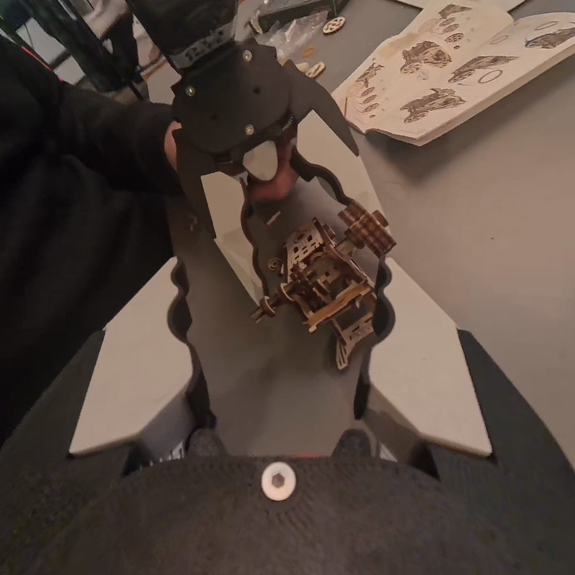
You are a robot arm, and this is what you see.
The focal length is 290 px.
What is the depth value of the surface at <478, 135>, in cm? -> 23.2 centimetres.
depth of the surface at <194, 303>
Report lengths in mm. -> 278 millimetres.
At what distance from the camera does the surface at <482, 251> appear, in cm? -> 19.2 centimetres.
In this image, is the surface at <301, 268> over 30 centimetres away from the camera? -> No.
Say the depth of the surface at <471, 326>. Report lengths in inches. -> 6.9 inches.
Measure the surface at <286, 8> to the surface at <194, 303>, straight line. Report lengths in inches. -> 19.3 inches.
